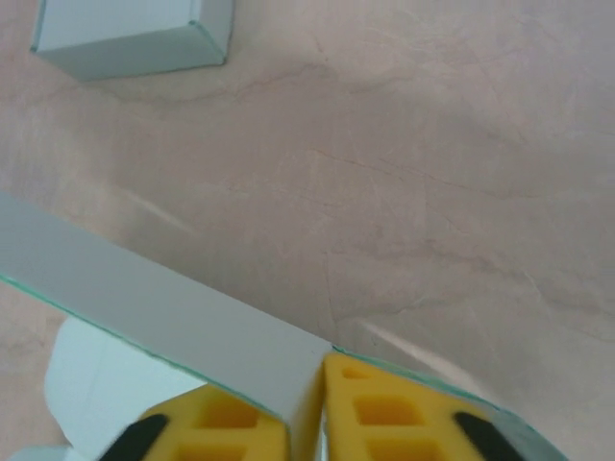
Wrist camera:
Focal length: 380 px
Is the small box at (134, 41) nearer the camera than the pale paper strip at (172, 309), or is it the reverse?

the pale paper strip

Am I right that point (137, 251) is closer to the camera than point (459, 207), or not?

no

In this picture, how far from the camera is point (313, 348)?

7.9 cm

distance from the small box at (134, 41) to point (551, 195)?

28.7 cm

